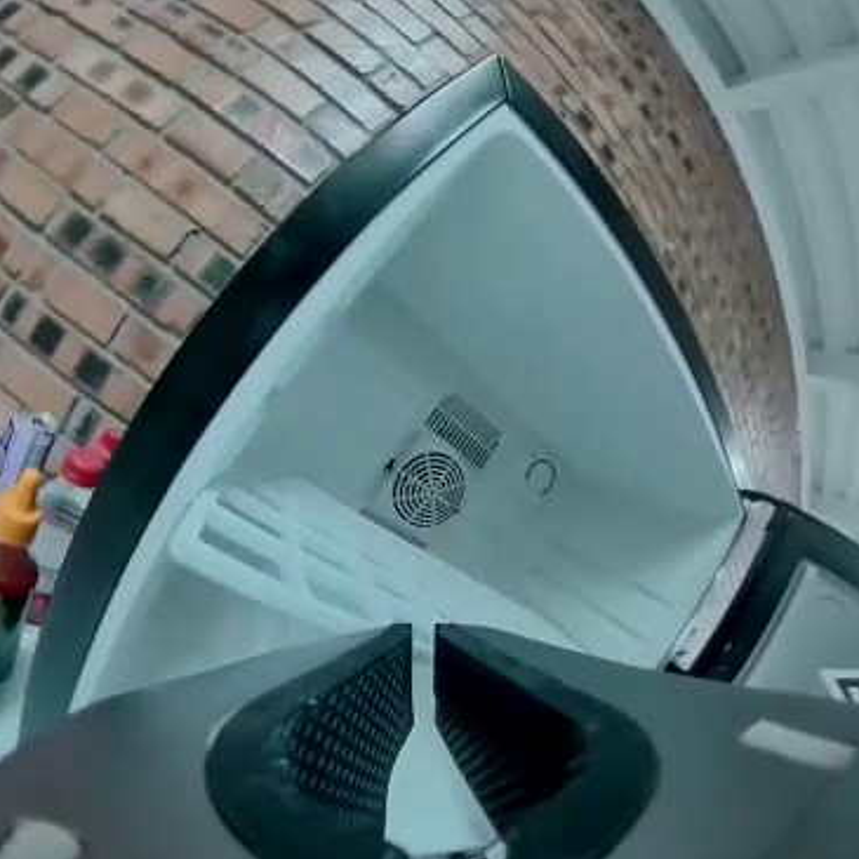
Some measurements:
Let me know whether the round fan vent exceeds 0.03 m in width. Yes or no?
yes
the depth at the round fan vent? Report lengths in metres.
0.36 m
